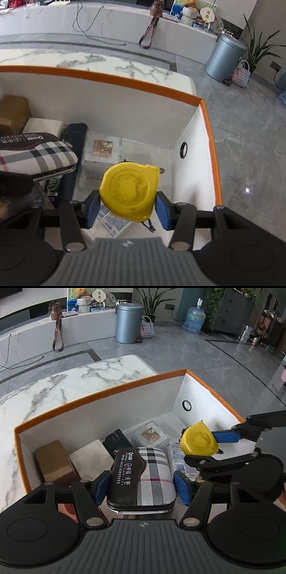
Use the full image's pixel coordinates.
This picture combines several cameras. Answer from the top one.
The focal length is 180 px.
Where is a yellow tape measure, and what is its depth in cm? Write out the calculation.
Location: (130, 192)
Endpoints: (122, 218), (133, 162)
Apparent size = √((133 - 122)² + (218 - 162)²) = 57 px
Actual size ≈ 4.7 cm
Depth = focal length × actual size / apparent size = 180 × 4.7 / 57 = 14.8 cm
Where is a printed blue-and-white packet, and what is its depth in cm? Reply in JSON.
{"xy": [111, 222], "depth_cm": 20.6}
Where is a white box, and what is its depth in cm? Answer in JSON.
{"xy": [43, 127], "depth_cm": 24.3}
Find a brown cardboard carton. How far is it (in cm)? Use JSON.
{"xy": [10, 113], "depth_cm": 20.9}
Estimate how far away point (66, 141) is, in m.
0.23
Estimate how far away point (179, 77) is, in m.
0.44
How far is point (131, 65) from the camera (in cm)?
43.0
